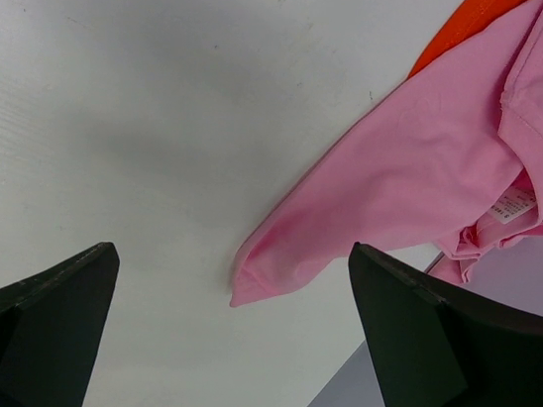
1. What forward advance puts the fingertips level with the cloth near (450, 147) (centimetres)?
Approx. 12.0 centimetres.
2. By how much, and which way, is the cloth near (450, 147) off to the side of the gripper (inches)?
I'd say 5.9 inches right.
